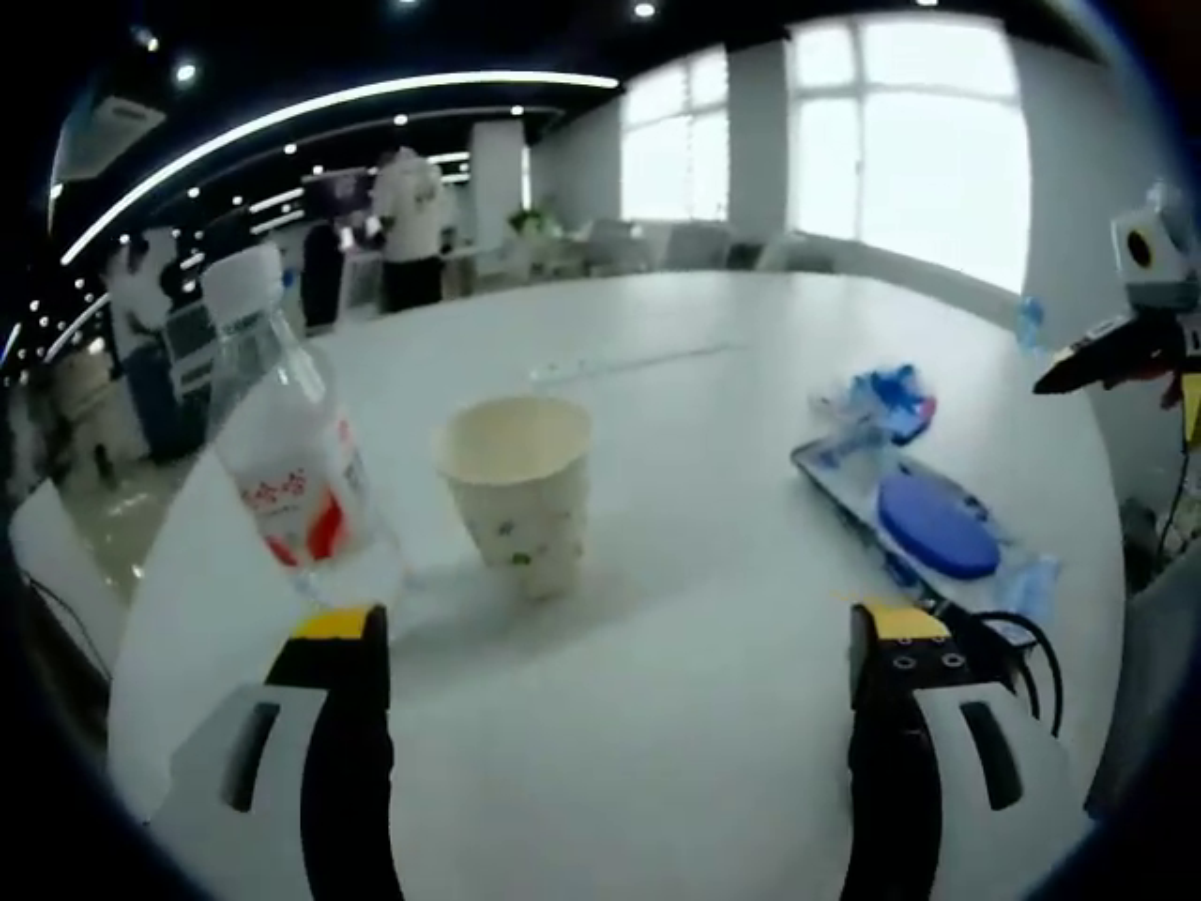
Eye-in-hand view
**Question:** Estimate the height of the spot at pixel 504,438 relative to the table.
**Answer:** 6.7 centimetres.

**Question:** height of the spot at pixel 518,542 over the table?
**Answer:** 4.5 centimetres.

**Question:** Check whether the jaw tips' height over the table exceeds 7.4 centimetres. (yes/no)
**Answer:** No.

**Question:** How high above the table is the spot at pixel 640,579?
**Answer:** 0.0 centimetres.

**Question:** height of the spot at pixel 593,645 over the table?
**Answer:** 0.0 centimetres.

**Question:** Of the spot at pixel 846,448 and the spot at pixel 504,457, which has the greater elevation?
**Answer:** The spot at pixel 504,457.

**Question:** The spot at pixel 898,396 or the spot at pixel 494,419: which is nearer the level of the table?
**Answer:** The spot at pixel 898,396.

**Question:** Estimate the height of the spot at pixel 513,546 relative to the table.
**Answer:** 4.2 centimetres.

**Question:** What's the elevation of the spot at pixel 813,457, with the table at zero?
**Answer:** 1.6 centimetres.

